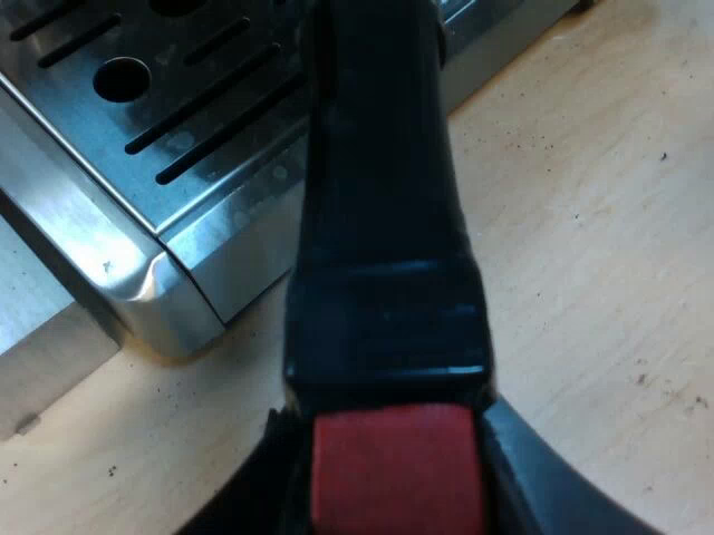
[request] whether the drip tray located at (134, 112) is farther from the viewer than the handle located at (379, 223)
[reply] Yes.
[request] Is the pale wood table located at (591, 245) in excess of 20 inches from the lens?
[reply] No.
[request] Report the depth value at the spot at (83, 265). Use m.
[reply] 0.210
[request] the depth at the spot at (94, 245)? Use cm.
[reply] 21.2
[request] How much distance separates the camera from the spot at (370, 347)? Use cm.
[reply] 8.5
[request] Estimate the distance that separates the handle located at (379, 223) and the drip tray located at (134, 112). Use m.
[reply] 0.164
